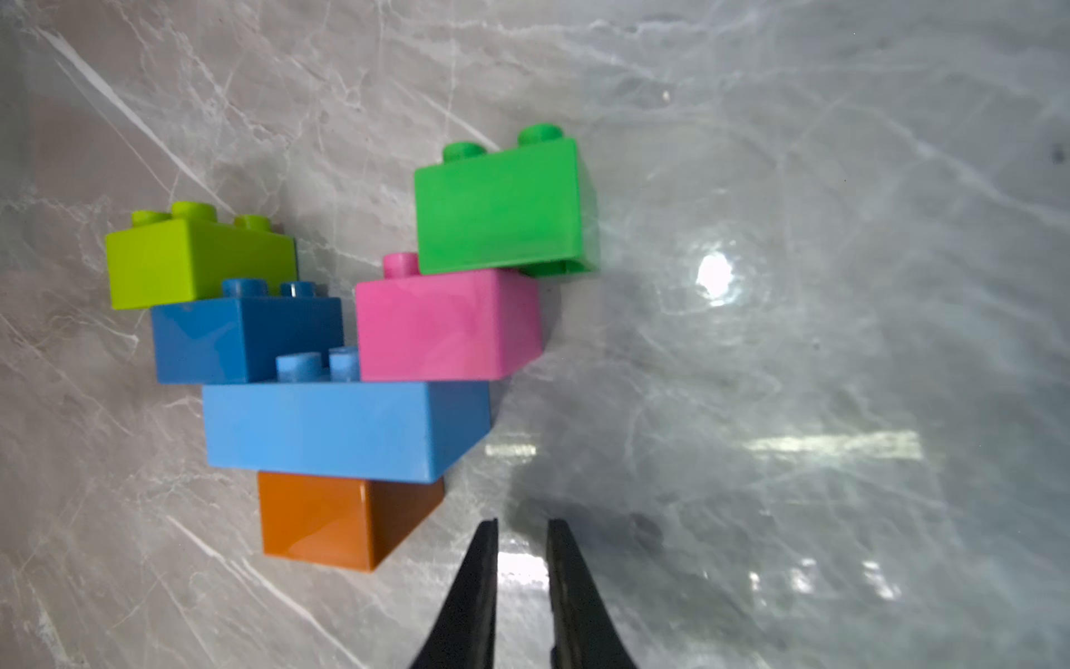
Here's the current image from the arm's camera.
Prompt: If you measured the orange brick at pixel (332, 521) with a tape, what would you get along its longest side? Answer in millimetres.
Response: 36 millimetres.

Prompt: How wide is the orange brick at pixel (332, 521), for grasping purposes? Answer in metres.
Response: 0.018 metres.

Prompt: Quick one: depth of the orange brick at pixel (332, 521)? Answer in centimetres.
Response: 8.3 centimetres.

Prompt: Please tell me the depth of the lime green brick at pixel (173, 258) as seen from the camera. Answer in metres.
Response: 0.094 metres.

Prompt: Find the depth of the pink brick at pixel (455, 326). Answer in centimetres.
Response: 7.2 centimetres.

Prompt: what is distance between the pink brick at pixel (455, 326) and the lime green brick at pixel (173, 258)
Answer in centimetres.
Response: 7.9 centimetres.

